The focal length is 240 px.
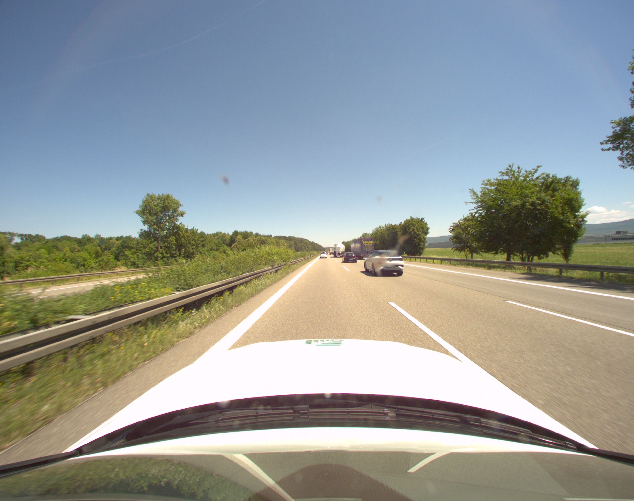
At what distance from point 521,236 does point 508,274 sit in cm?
1021

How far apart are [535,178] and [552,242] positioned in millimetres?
6026

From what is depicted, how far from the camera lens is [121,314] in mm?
3616

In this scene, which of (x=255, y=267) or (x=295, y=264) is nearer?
(x=255, y=267)

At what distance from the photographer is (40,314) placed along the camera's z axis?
299 centimetres

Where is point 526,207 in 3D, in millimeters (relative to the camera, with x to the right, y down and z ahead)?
(17950, -3613, 20765)

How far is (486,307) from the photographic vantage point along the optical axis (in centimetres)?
629

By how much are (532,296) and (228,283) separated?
32.7 feet

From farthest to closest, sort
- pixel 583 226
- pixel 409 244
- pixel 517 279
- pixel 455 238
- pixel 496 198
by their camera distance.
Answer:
pixel 409 244 → pixel 455 238 → pixel 496 198 → pixel 583 226 → pixel 517 279

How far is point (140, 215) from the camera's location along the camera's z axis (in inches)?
1422

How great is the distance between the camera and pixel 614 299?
7100 mm

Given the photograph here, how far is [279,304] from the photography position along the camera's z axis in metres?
7.00

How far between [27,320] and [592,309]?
1091cm

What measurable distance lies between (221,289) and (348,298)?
13.0 feet

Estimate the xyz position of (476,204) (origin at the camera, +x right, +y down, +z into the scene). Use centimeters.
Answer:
(1824, -521, 2783)

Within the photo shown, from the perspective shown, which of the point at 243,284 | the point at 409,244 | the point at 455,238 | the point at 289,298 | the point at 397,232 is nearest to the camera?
the point at 289,298

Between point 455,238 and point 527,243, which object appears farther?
point 455,238

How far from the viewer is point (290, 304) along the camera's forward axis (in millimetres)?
6962

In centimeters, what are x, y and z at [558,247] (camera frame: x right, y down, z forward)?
(1967, -12, 1970)

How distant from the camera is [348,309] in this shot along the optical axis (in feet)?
20.5

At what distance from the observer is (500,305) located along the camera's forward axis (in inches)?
253

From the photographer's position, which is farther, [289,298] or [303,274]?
[303,274]

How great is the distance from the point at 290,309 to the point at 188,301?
95.8 inches
